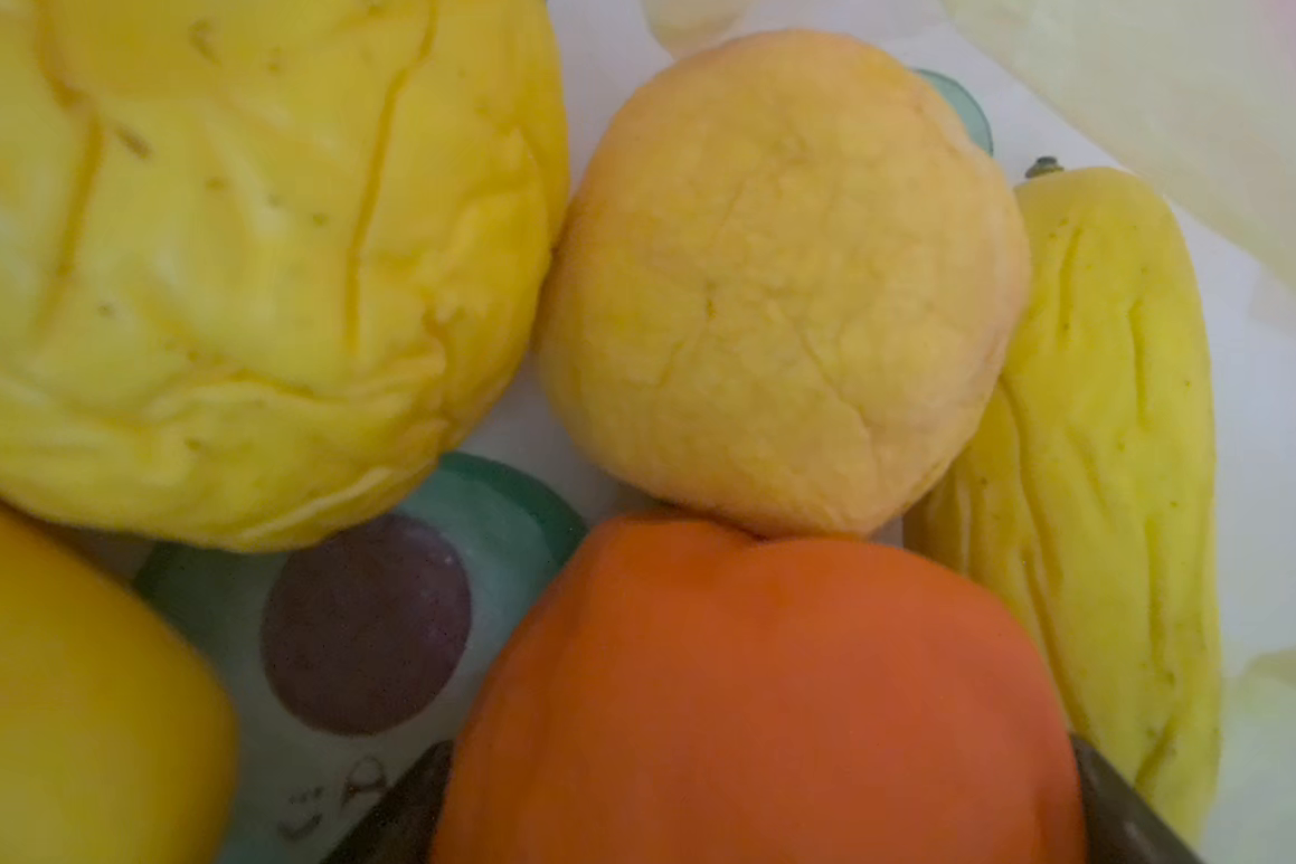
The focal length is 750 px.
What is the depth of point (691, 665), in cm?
7.0
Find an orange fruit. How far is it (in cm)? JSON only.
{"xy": [738, 641], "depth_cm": 7.1}
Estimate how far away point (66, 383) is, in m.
0.056
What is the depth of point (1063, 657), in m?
0.107
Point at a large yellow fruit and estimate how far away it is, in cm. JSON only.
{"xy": [123, 165], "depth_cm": 5.6}
